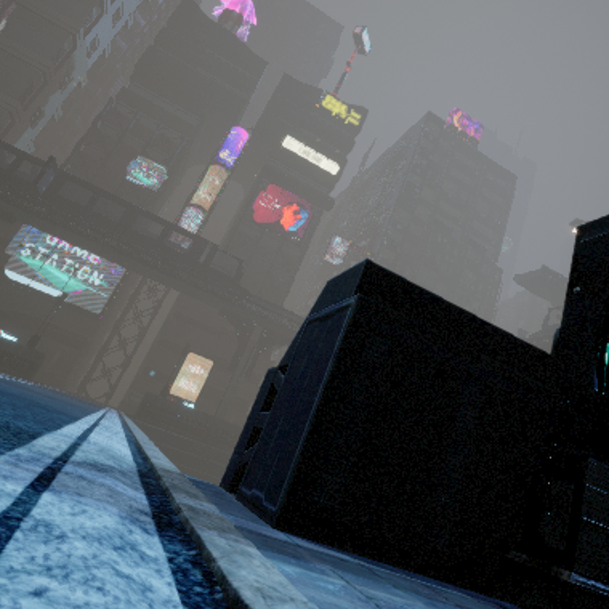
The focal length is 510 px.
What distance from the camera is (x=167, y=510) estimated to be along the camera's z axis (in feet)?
9.62

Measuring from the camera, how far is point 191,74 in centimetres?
5971

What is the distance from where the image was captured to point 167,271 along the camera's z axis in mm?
45935

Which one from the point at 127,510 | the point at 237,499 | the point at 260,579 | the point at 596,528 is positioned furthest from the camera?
the point at 237,499

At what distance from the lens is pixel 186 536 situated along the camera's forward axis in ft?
7.78

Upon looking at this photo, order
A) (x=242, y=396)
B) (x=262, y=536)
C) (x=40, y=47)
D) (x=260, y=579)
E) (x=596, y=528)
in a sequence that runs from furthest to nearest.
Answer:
(x=40, y=47)
(x=242, y=396)
(x=596, y=528)
(x=262, y=536)
(x=260, y=579)

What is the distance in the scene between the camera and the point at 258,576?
1856mm

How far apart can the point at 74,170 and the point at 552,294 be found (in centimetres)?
5595

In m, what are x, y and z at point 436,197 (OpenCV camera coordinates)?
(18.65, -15.10, 68.60)

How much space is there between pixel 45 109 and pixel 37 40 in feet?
26.4

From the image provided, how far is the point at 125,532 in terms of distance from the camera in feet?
6.66

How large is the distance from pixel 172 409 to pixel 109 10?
52.4 meters

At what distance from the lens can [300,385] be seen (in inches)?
167

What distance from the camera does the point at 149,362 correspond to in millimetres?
53853

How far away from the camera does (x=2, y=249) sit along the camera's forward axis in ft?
169

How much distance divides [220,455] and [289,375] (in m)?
41.3

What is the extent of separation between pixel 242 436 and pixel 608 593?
3324 mm

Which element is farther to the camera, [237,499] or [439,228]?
[439,228]

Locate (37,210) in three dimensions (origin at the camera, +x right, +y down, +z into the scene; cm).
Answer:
(-2051, -776, 4354)

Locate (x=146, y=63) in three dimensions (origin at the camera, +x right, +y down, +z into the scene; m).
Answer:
(-17.39, -27.42, 58.30)

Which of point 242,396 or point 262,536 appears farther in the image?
point 242,396

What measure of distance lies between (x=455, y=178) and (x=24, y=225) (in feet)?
171

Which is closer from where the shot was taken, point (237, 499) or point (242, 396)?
point (237, 499)
